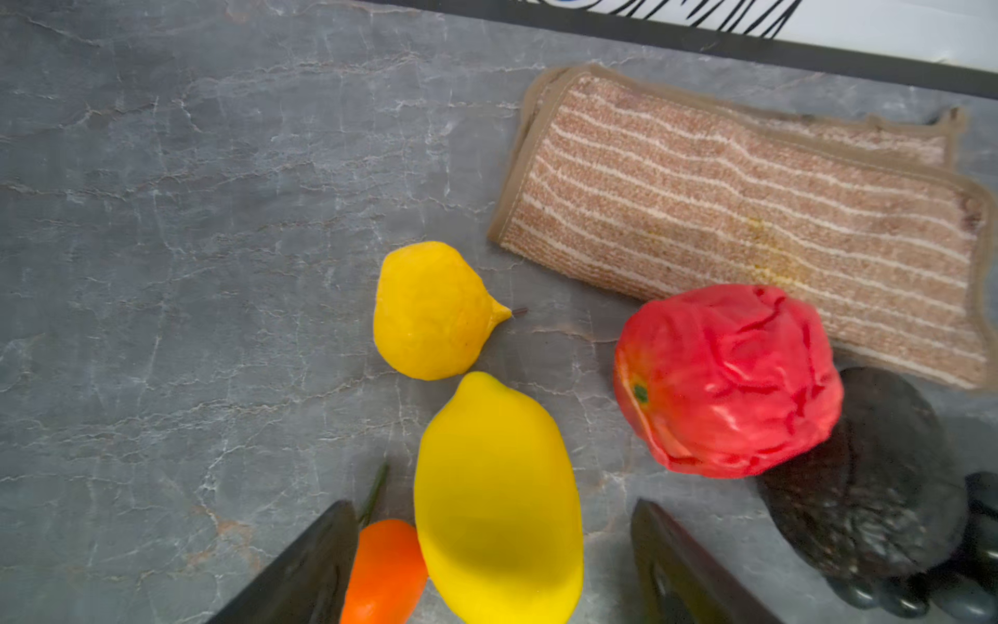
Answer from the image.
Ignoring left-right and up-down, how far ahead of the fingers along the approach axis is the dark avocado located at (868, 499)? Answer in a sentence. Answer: The fingertips would draw even with the dark avocado located at (868, 499) after a forward move of 0.018 meters.
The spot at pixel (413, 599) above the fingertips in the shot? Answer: No.
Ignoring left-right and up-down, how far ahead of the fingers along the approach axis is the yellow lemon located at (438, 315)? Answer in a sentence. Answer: The fingertips would draw even with the yellow lemon located at (438, 315) after a forward move of 0.057 meters.
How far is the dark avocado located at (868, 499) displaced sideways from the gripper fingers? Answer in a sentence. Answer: To line the gripper up with the dark avocado located at (868, 499), it needs to move 0.129 meters right.
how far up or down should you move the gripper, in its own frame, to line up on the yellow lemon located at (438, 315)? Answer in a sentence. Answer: Viewed through the wrist-mounted camera, the yellow lemon located at (438, 315) is displaced vertically from the gripper's boresight by 0.030 meters up.
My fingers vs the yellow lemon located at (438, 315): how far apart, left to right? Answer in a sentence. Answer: Seen from the wrist camera, the yellow lemon located at (438, 315) is offset from the fingertips by 0.020 meters left.
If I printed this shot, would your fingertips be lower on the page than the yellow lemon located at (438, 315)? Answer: Yes.
